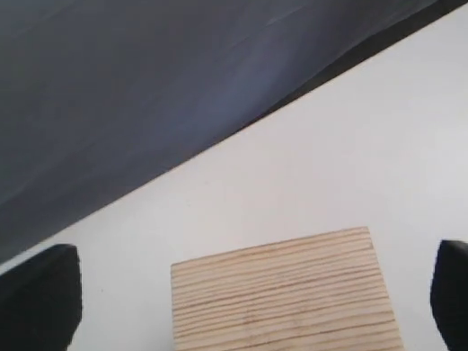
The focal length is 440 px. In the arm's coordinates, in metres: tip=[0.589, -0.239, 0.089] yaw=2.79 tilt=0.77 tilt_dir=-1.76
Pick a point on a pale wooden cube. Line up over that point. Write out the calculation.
Pale wooden cube: at (286, 324)
Spot straight below the gripper: (277, 310)
Error right in the image ≈ 0.003 m
Error up in the image ≈ -0.004 m
Image right, in the arm's axes = (cos(yaw), sin(yaw)) = (cos(2.79), sin(2.79)) = (-0.939, 0.344)
Image up, in the arm's axes = (-sin(yaw), cos(yaw)) = (-0.344, -0.939)
Move = error right × image right + error up × image up = 0.003 × (-0.939, 0.344) + (-0.004) × (-0.344, -0.939) = (-0.001, 0.005) m
Goal = tip + move = (0.589, -0.239) + (-0.001, 0.005) = (0.588, -0.234) m
Distance to move = √((-0.001)² + 0.005²) = 0.005 m
Already lined up (within 0.02 m)? 0.005 < 0.02, so yes
